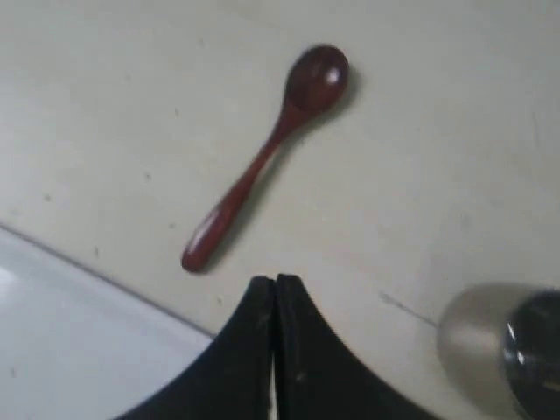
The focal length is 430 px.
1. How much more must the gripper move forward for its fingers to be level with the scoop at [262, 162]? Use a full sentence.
The approach-axis offset between the TCP and the scoop at [262, 162] is 177 mm.
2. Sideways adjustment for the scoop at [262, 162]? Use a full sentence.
Centering the tool tip on the scoop at [262, 162] calls for a sideways translation of 8 mm left.
